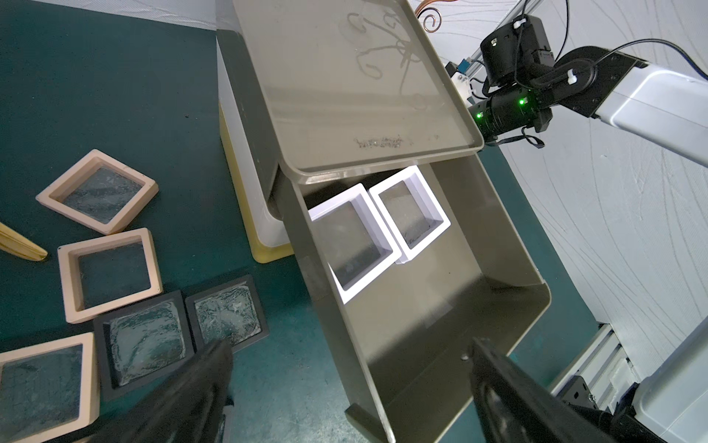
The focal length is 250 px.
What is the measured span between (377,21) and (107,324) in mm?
375

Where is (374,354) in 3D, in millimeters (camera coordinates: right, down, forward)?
(19, 105, 200)

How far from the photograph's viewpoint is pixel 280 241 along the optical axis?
0.25m

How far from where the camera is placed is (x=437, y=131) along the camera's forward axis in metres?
0.22

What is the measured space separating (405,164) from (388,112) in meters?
0.05

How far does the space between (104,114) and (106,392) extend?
29.1cm

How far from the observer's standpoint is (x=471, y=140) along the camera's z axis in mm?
237

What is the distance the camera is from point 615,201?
0.55m

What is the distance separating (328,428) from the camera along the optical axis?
0.922ft

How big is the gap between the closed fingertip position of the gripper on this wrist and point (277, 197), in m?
0.12

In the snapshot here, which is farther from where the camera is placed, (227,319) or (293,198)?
(227,319)

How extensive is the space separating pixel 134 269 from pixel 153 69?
0.27 meters

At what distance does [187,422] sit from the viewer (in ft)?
0.26

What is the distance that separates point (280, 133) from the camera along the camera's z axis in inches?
5.90

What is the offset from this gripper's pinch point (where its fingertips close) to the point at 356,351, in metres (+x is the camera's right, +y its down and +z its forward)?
(0.003, 0.019, 0.041)

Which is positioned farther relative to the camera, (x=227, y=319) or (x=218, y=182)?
(x=218, y=182)

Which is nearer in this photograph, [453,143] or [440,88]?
[453,143]

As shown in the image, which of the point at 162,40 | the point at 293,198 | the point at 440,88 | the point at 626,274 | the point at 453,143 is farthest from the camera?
the point at 626,274

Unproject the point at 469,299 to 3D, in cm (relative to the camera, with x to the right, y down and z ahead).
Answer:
(12.0, 7.9, 25.2)

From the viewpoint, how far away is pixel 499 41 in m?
0.31

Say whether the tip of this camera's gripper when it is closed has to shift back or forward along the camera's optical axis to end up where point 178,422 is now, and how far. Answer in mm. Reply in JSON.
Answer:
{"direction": "back", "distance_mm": 25}

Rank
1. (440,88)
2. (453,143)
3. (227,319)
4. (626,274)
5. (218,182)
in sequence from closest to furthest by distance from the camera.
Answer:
(453,143), (440,88), (227,319), (218,182), (626,274)

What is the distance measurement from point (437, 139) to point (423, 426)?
19.9 centimetres

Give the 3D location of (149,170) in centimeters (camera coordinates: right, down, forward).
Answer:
(-24.6, -5.2, 30.1)

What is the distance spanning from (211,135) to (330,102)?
0.25 m

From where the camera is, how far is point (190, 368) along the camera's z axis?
0.254 ft

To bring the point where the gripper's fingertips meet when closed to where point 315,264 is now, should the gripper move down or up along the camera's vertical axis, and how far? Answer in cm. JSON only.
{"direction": "up", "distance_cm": 2.3}
